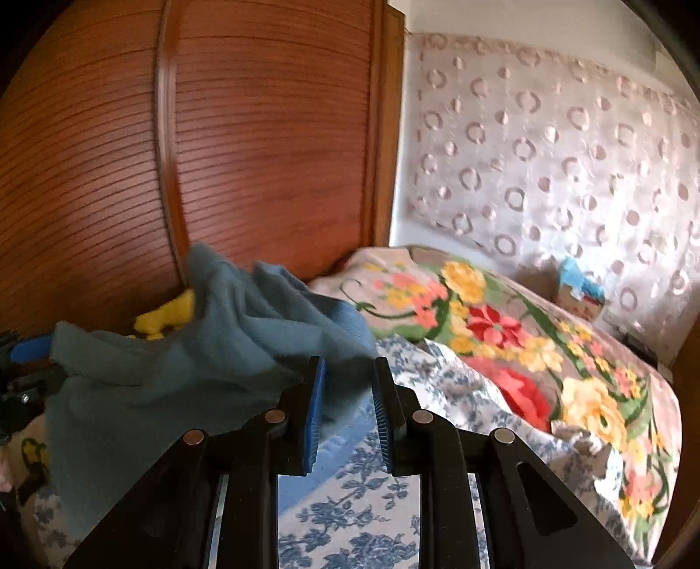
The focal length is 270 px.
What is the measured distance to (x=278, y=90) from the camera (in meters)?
0.60

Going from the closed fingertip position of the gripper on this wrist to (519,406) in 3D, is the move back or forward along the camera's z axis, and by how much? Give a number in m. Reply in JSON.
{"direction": "forward", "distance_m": 0.437}

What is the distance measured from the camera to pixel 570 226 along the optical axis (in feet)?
3.97

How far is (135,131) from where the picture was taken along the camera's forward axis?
395mm

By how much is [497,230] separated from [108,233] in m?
1.90

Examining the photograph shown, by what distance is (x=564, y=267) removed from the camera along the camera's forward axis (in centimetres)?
128.6

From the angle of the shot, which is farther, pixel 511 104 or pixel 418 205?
pixel 418 205

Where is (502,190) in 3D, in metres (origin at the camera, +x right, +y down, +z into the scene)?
(0.970, -0.718, 1.445)

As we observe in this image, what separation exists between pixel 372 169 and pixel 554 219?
113.9 cm

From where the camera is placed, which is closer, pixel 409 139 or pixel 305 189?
pixel 305 189

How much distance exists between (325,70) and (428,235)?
4.975 ft

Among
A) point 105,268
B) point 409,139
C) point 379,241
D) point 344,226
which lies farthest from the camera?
point 409,139

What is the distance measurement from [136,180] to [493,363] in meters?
0.98

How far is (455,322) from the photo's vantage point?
0.80 m

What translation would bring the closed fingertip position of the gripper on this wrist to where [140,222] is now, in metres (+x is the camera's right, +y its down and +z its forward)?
(-0.466, -0.232, 0.375)

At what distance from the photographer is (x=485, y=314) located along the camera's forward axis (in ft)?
2.78

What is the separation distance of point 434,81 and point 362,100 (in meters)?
1.10

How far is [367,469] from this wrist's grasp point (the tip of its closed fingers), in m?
0.17

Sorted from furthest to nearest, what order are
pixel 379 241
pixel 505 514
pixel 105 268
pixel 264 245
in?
pixel 379 241 > pixel 264 245 > pixel 105 268 > pixel 505 514

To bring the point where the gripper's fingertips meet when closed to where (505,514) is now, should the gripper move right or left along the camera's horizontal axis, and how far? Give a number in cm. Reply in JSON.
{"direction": "right", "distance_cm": 3.7}

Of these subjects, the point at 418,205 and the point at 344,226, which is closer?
the point at 344,226

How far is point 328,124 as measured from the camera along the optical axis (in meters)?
0.78

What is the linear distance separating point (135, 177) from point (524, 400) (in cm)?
105.1

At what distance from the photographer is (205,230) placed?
0.67 m

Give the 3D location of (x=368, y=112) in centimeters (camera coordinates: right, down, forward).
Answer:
(8.7, -71.2, 86.2)

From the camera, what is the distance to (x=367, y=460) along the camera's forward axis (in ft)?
0.84

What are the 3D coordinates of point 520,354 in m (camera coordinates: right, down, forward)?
(0.511, 0.136, 0.706)
